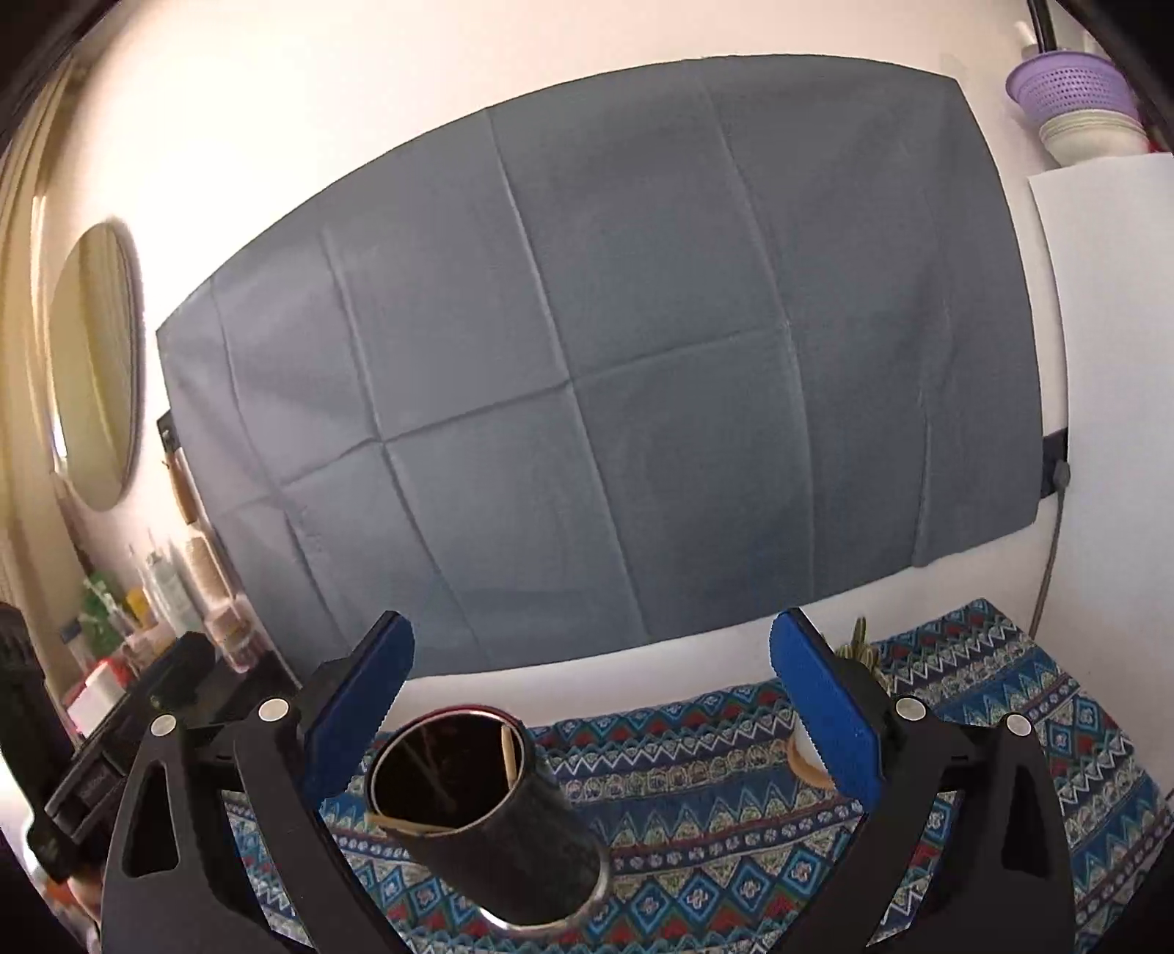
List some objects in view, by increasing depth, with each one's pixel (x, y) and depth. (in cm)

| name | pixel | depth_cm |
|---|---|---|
| black cylindrical container | [469, 793] | 25.4 |
| potted cactus | [804, 759] | 28.2 |
| gray cloth | [611, 362] | 39.7 |

